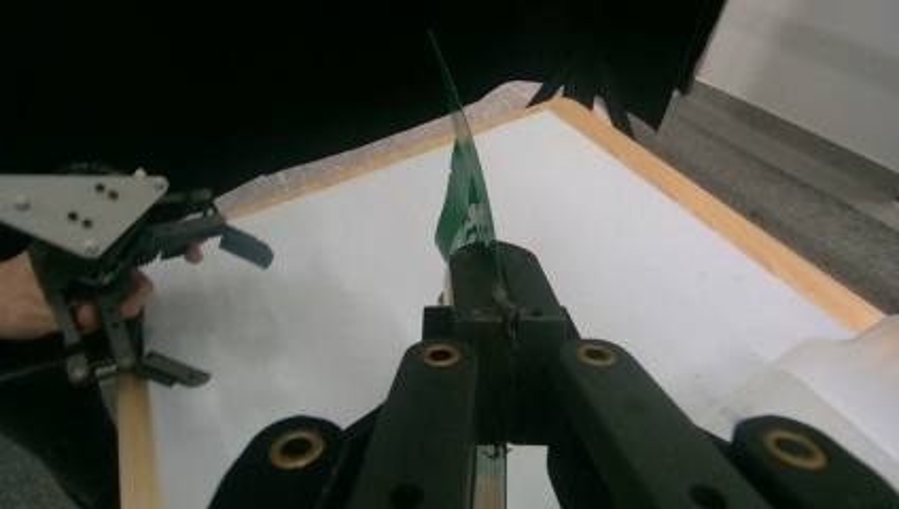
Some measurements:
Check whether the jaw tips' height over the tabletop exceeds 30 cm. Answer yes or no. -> no
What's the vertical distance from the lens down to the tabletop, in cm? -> 32.9 cm
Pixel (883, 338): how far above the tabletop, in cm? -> 8.0 cm
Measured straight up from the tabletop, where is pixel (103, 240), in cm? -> 15.0 cm
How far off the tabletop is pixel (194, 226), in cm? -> 10.3 cm
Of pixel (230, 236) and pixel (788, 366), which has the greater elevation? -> pixel (230, 236)
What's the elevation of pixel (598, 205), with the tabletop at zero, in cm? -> 0.0 cm
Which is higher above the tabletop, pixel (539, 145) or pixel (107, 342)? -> pixel (107, 342)
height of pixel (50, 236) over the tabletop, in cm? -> 16.2 cm
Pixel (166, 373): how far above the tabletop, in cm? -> 7.2 cm
